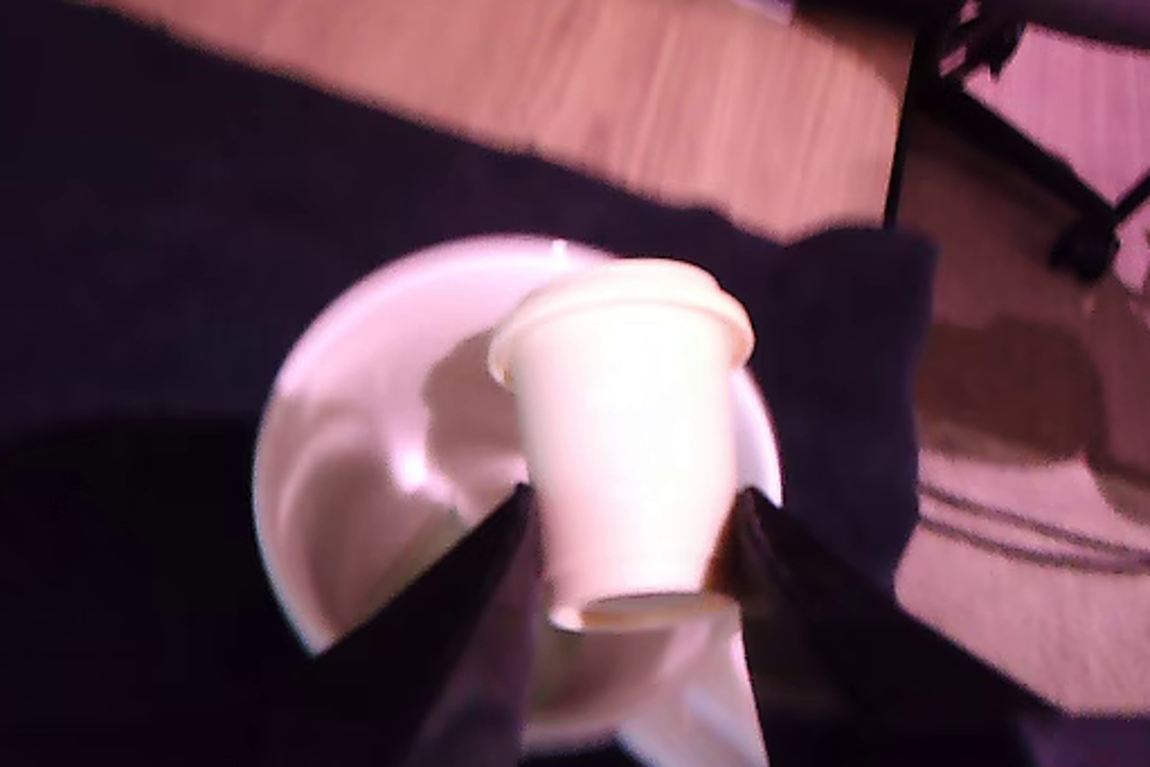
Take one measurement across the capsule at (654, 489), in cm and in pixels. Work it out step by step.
Actual span ≈ 4.3 cm
Edge pixels: (600, 266), (686, 620)
Span in the image = √((686 − 600)² + (620 − 266)²) = 364 px
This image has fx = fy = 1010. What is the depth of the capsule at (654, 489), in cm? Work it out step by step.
Distance = focal length × actual span / span in the image = 1010 × 4.3 / 364 = 11.9 cm
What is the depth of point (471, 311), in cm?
17.9
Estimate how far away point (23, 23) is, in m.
0.256
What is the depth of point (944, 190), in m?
1.362
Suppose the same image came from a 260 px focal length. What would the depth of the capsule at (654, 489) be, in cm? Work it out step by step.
Distance = focal length × actual span / span in the image = 260 × 4.3 / 364 = 3.1 cm
